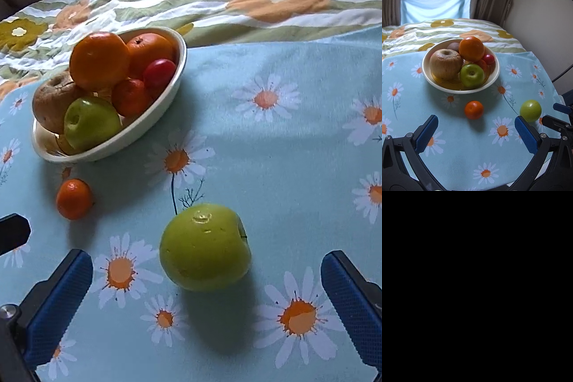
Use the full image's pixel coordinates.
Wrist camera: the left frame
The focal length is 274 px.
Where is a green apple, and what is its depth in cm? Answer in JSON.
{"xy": [203, 247], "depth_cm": 13.7}
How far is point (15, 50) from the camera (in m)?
0.918
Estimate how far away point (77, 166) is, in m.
0.264
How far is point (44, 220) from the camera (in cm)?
24.5
